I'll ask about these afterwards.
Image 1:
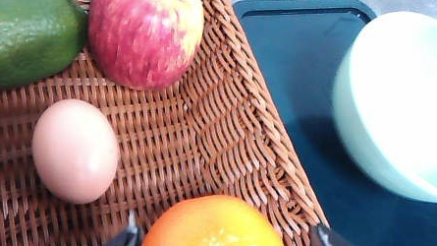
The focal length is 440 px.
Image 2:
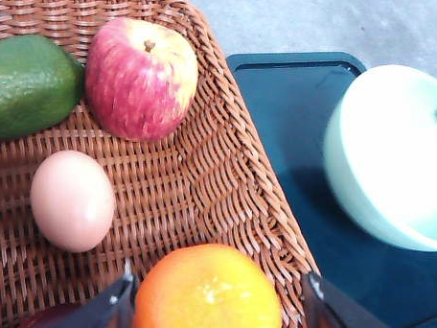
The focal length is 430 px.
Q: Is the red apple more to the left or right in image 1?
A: left
